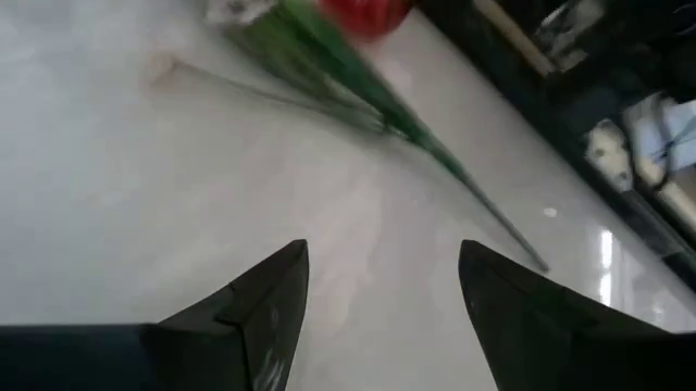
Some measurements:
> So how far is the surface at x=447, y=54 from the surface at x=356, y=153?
17 cm
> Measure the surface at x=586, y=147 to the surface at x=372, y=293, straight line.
26 cm
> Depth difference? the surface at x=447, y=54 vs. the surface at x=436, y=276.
11 cm
